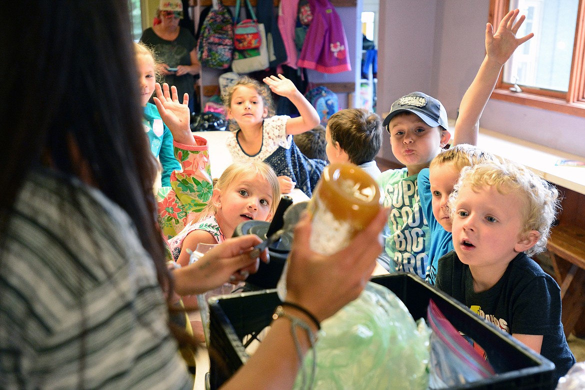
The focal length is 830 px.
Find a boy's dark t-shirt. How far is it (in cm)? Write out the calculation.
Location: (513, 303)
Edge pixels: (441, 258), (574, 358)
Size in pixels = √((574 − 441)² + (358 − 258)²) = 166 px
Physical size ≈ 30.3 cm
Depth = focal length × physical size / size in pixels = 830 × 30.3 / 166 = 151.5 cm
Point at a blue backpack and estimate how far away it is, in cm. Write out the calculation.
Location: (323, 102)
Edge pixels: (315, 87), (330, 116)
Size in pixels = √((330 − 315)² + (116 − 87)²) = 33 px
Physical size ≈ 16.9 cm
Depth = focal length × physical size / size in pixels = 830 × 16.9 / 33 = 425.1 cm
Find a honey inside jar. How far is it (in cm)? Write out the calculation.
Location: (349, 193)
Edge pixels: (324, 169), (372, 218)
Size in pixels = √((372 − 324)² + (218 − 169)²) = 69 px
Physical size ≈ 8.9 cm
Depth = focal length × physical size / size in pixels = 830 × 8.9 / 69 = 107.1 cm
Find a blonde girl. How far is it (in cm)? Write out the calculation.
Location: (152, 114)
Edge pixels: (138, 44), (169, 185)
Size in pixels = √((169 − 138)² + (185 − 44)²) = 144 px
Physical size ≈ 42.0 cm
Depth = focal length × physical size / size in pixels = 830 × 42.0 / 144 = 242.1 cm
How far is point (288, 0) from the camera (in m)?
4.244
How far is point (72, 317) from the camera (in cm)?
97.0
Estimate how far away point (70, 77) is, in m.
0.993
